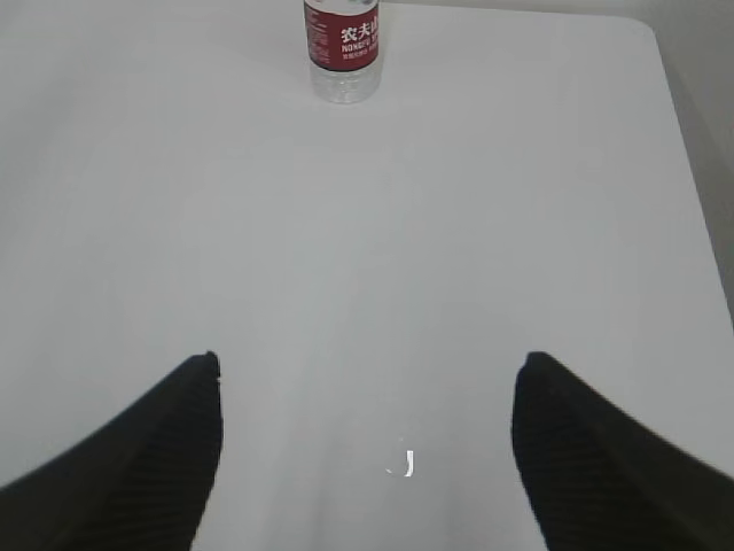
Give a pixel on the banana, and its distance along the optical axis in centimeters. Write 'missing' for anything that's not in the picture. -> missing
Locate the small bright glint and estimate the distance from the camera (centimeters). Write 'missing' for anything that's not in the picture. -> x=410, y=462, 32.5 centimeters
